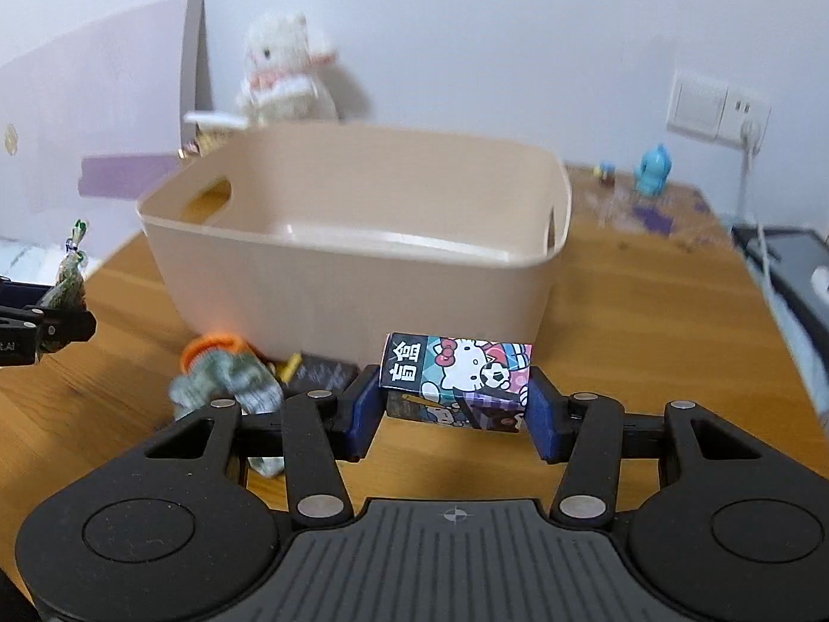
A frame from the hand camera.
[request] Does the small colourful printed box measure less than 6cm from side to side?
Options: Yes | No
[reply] Yes
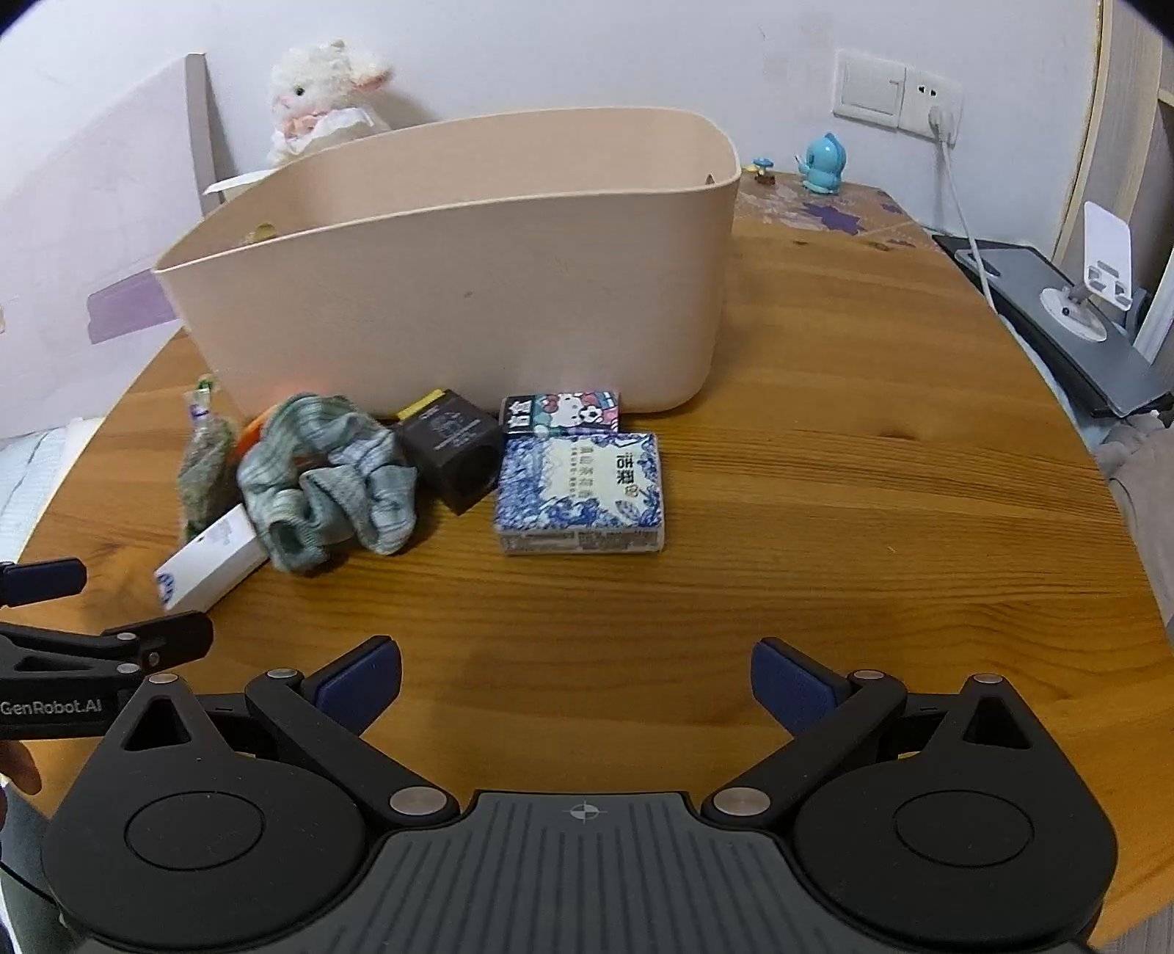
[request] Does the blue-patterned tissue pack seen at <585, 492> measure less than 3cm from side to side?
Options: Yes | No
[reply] No
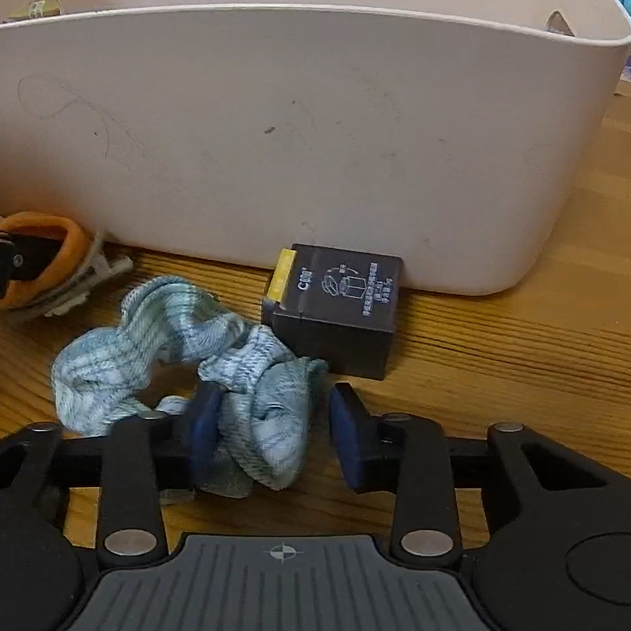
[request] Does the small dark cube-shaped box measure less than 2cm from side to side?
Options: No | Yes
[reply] No
